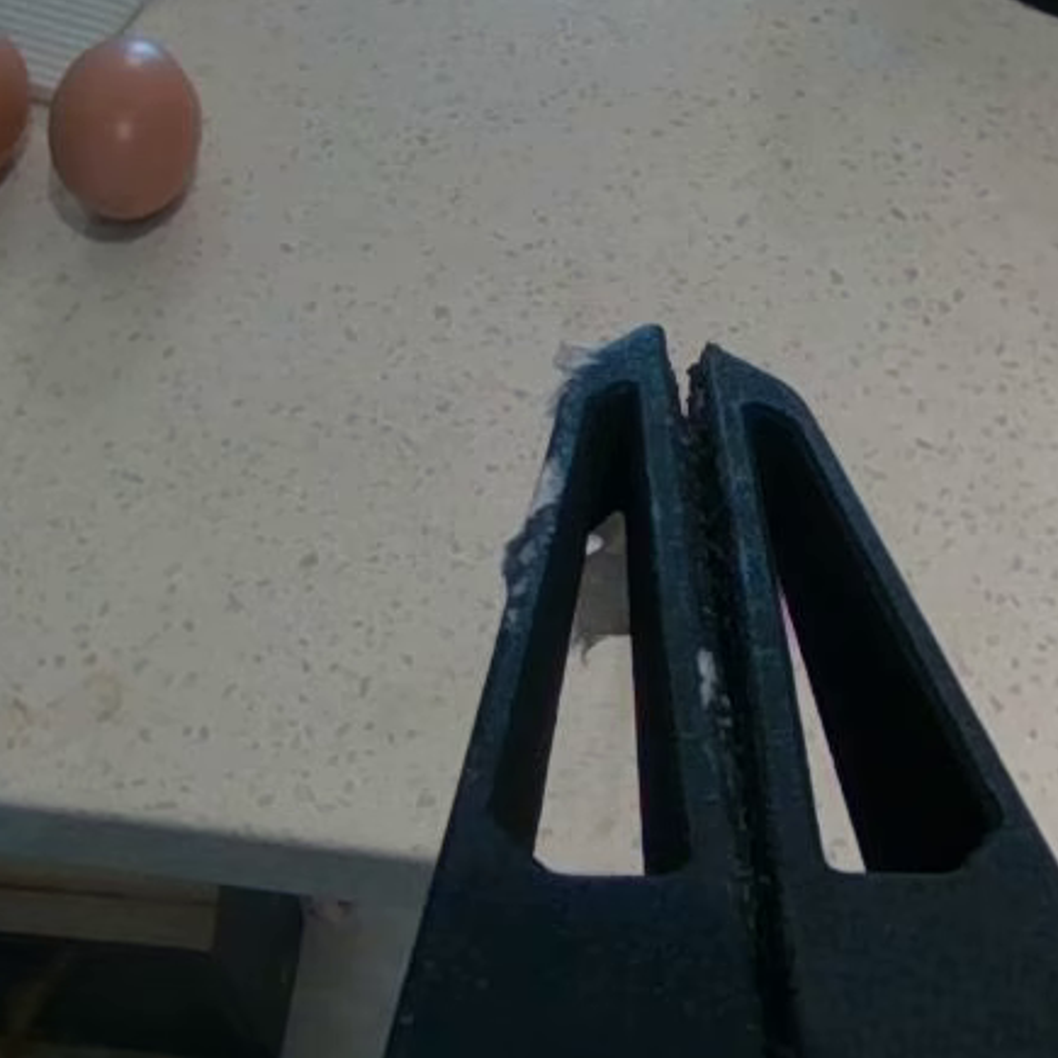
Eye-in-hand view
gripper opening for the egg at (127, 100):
43 millimetres
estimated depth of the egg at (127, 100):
455 millimetres
